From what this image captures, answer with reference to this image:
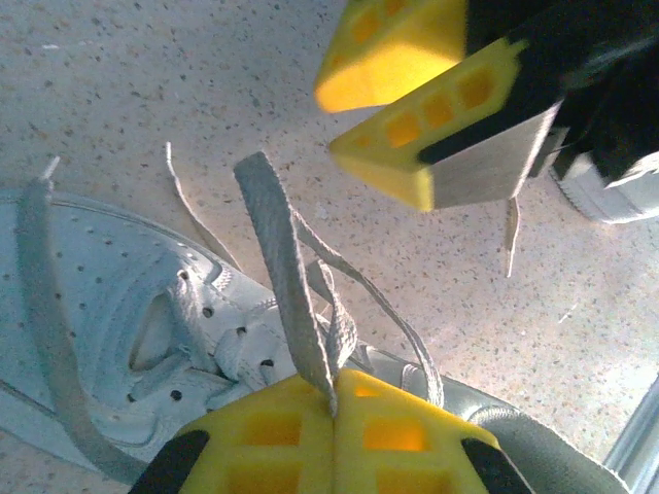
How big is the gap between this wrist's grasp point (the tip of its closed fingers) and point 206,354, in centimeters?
5.4

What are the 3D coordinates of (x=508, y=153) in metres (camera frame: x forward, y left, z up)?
(0.113, -0.051, 0.026)

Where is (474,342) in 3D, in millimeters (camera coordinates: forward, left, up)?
(268, -97, -64)

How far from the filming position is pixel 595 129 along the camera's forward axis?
120 millimetres

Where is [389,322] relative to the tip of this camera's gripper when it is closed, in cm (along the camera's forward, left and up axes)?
(14.9, -3.5, -1.2)

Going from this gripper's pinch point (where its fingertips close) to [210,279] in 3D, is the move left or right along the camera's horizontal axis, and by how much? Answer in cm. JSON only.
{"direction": "left", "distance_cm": 4.3}

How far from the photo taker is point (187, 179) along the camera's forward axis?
0.203 metres

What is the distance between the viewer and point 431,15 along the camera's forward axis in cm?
12.7

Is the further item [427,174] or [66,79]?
[66,79]

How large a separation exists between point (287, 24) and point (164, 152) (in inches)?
4.29

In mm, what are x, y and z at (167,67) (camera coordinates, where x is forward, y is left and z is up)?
(205, 83, 92)

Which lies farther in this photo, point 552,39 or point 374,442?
point 552,39

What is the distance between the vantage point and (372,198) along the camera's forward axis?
24.7cm

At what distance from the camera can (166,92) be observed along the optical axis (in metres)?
0.203

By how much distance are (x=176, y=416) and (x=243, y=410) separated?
7.8 centimetres

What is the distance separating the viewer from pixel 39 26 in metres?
0.183

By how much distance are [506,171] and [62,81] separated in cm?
19.6

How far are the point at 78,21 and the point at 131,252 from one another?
13.6 centimetres

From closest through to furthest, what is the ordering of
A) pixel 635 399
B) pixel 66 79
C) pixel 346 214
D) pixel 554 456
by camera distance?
pixel 554 456, pixel 66 79, pixel 346 214, pixel 635 399

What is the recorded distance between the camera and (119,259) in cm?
13.0

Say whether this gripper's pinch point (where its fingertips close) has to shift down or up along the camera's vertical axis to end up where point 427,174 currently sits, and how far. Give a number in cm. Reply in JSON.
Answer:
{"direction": "up", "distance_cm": 5.5}

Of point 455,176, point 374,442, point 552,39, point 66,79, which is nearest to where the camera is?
point 374,442

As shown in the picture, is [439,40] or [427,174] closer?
[427,174]

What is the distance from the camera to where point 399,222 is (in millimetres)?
253

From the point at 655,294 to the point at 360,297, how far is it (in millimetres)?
303

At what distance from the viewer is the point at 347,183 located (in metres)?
0.241

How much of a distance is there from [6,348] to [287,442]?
11.8 centimetres
